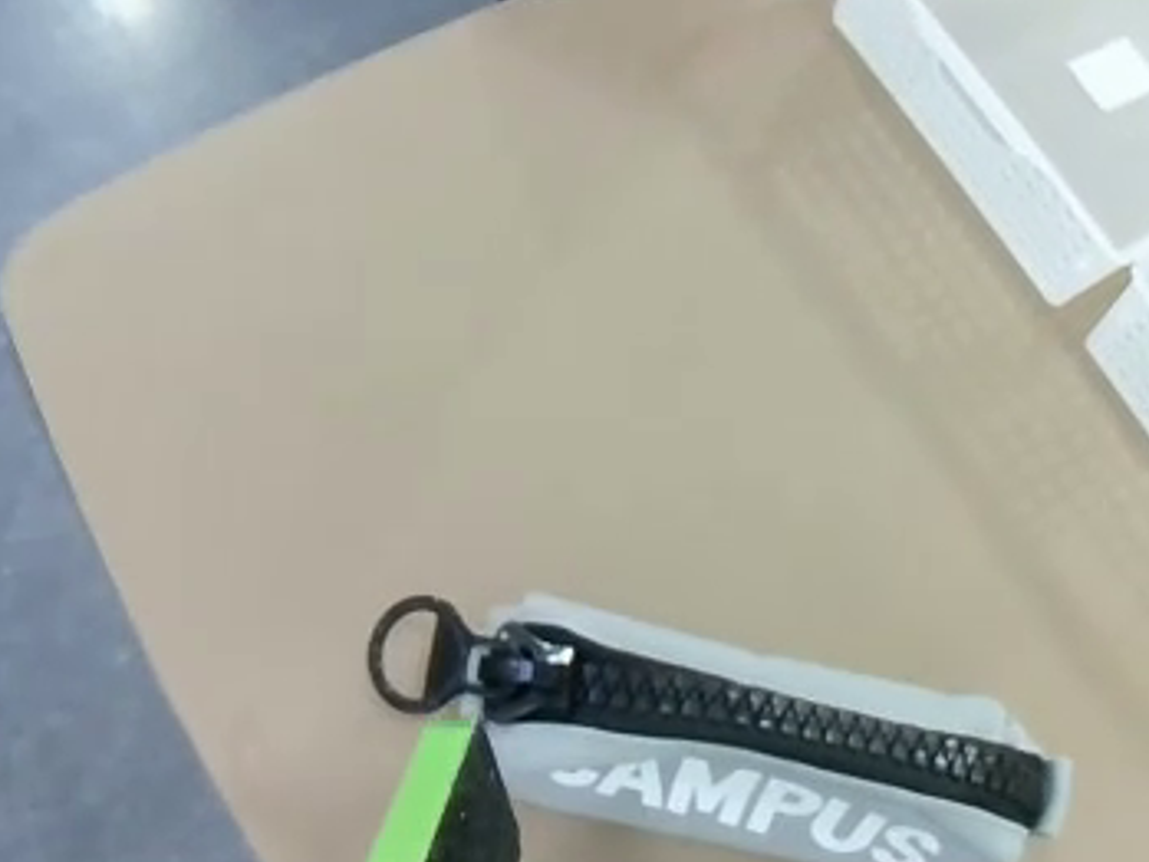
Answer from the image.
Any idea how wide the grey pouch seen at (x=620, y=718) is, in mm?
75
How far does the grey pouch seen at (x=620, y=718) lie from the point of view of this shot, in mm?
374
